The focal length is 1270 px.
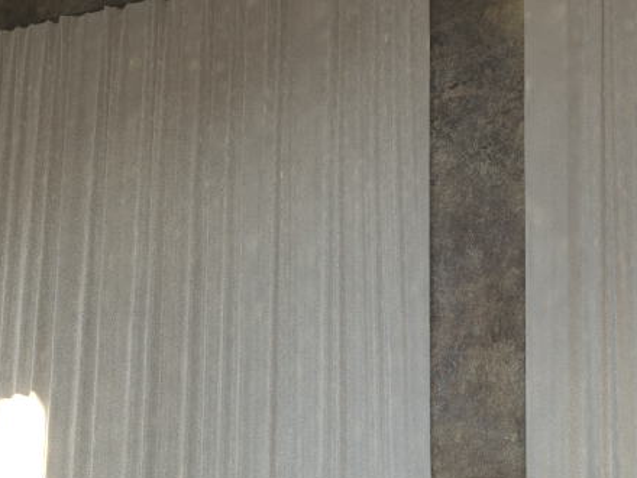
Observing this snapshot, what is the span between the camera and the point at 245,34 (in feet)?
45.7

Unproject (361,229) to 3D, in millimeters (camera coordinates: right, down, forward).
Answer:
(413, -84, 12485)

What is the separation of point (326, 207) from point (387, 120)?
1.03m

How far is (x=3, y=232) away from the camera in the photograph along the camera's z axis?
14380mm

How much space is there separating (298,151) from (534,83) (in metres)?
2.44

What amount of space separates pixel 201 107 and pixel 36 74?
2179 mm

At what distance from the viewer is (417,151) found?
1260cm

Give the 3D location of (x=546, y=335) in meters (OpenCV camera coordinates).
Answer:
(2.03, 0.84, 11.34)

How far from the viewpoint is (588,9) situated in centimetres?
1232

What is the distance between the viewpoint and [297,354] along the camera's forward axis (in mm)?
12348

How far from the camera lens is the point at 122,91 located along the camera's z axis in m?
14.3

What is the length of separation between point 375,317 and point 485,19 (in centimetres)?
317

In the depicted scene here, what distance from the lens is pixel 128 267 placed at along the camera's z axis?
44.4 feet

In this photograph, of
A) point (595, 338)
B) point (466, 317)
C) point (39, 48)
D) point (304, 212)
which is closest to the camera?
point (595, 338)

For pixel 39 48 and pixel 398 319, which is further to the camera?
pixel 39 48

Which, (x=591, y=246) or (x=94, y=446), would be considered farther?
(x=94, y=446)

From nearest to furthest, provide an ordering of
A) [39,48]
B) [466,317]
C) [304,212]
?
[466,317], [304,212], [39,48]

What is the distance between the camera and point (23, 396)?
44.3 ft

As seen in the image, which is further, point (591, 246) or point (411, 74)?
point (411, 74)

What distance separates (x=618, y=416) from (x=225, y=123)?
525 centimetres

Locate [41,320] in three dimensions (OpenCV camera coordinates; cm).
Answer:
(-287, 87, 1371)

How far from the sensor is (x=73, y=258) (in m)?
13.9

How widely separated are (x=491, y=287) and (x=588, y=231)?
1.05 metres
